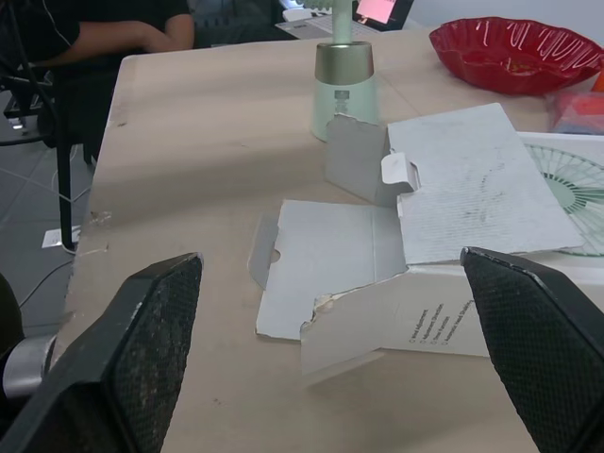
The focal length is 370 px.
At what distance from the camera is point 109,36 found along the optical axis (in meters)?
0.860

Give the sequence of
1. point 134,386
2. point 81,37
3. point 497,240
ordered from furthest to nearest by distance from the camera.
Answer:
point 81,37 → point 497,240 → point 134,386

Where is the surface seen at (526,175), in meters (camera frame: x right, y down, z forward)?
(0.133, -0.031, 0.218)

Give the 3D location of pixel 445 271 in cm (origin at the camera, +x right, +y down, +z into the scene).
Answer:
(7.3, 2.3, 18.9)

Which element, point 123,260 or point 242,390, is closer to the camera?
point 242,390

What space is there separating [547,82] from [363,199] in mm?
331

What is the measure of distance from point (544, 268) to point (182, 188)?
1.130ft

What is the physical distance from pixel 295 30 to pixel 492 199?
95.6 cm

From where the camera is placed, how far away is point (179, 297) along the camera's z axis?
0.085m

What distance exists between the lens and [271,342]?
250 millimetres

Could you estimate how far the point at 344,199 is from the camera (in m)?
0.358

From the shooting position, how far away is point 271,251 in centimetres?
30.9

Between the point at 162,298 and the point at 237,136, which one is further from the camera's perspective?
the point at 237,136

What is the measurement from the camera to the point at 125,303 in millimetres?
69

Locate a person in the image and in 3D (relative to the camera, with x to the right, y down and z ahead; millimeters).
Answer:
(94,28), at (-489, -462, 848)

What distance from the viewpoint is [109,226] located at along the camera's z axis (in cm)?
33.3

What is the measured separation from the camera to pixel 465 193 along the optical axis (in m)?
0.219

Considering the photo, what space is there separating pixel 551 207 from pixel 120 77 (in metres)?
0.592
